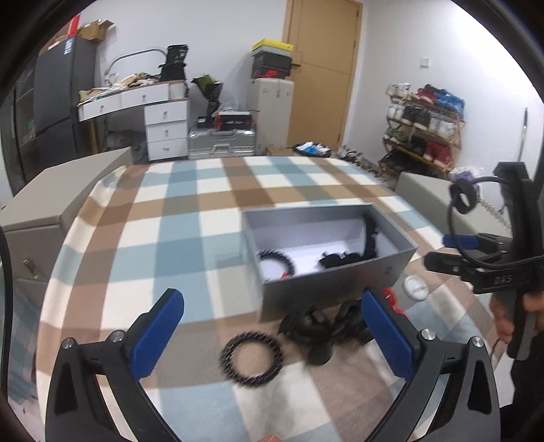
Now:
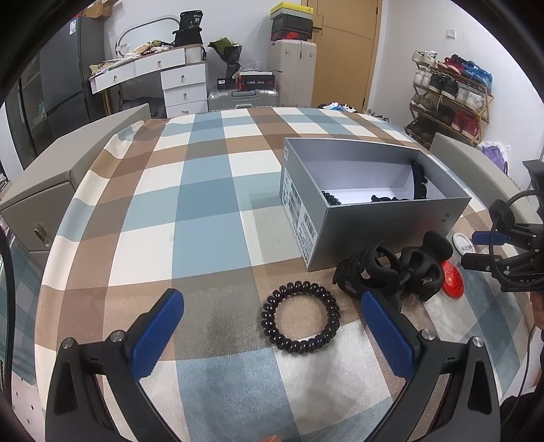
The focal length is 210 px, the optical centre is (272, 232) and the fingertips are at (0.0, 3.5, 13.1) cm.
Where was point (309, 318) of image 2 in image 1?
[259, 359]
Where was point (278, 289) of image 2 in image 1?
[235, 337]
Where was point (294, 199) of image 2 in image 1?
[248, 265]
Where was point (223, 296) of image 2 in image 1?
[192, 341]
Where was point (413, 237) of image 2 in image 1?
[355, 290]
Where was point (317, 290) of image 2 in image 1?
[265, 338]
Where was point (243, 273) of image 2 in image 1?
[207, 324]
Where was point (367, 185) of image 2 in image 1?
[321, 241]
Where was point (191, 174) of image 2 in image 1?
[167, 232]
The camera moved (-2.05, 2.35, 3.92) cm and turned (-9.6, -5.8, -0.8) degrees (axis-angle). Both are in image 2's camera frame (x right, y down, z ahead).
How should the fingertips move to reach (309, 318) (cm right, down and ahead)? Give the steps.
In image 1: (259, 359)
Lens distortion: too large to triangulate
Estimated depth ≈ 13.0 cm
Right of the camera ≈ 2.5 cm
Down from the camera ≈ 5.7 cm
Offset = (right, down, depth) - fingertips = (2.5, 5.7, 13.0) - (0.0, 3.5, 13.1) = (2.5, 2.2, -0.1) cm
Between the fingers? no
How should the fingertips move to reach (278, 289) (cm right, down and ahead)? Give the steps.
In image 1: (235, 337)
Lens distortion: too large to triangulate
Estimated depth ≈ 14.4 cm
Right of the camera = (x - centre x) * depth / focal length = (278 - 272) * 14.4 / 210 = 0.4 cm
Down from the camera = (y - centre y) * depth / focal length = (289 - 232) * 14.4 / 210 = 3.9 cm
Offset = (right, down, depth) - fingertips = (0.4, 3.9, 14.4) - (0.0, 3.5, 13.1) = (0.4, 0.4, 1.3) cm
Between the fingers? maybe
